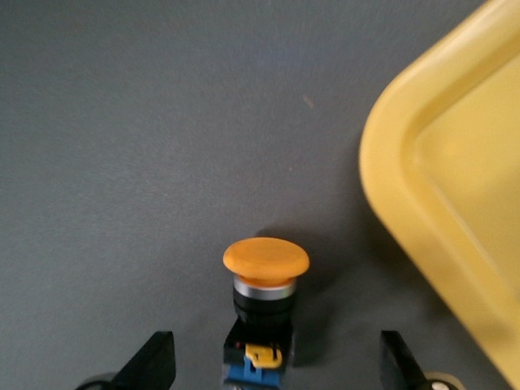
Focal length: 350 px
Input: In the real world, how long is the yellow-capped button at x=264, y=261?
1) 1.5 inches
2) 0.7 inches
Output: 1)
